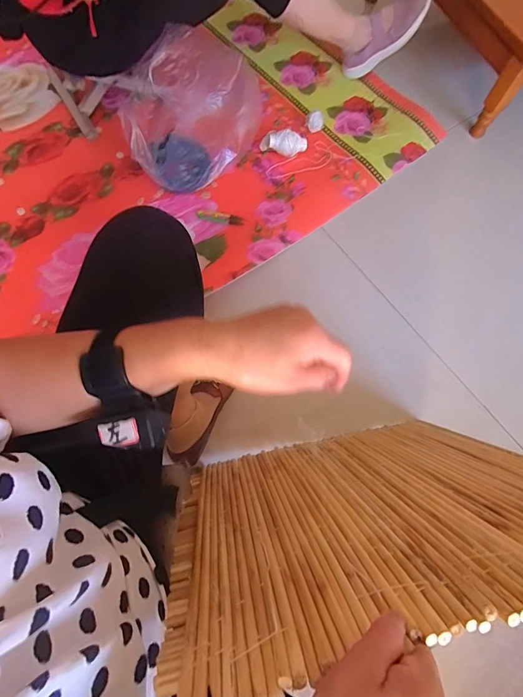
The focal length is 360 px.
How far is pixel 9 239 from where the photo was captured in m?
0.90

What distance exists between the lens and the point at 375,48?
1021mm

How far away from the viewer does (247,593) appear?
31.4cm

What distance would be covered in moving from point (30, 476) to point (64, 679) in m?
0.12

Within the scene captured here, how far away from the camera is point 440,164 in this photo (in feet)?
3.22

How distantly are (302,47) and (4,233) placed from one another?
1.06 meters

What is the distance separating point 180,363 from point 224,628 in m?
0.21

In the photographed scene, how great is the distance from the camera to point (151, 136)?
0.98 meters

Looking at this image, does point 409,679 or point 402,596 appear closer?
point 409,679

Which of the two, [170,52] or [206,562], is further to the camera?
[170,52]

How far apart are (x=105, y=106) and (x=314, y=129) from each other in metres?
0.62

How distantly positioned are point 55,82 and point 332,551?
1482mm

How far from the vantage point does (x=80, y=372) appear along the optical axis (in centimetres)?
27.4

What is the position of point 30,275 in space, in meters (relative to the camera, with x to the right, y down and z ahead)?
(-0.548, -0.174, 0.846)

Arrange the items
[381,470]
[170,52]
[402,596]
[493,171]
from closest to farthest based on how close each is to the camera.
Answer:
1. [402,596]
2. [381,470]
3. [170,52]
4. [493,171]

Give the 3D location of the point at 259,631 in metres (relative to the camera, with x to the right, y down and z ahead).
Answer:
(-0.001, 0.215, 0.271)

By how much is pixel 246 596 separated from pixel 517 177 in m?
1.28

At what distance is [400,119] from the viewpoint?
1027mm

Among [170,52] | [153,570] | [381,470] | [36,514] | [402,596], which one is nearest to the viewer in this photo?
[36,514]

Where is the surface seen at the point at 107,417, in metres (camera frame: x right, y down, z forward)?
(-0.125, 0.056, 0.290)

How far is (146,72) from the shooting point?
92.2cm

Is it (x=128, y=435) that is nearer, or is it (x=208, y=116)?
(x=128, y=435)

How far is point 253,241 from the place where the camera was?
0.88 meters
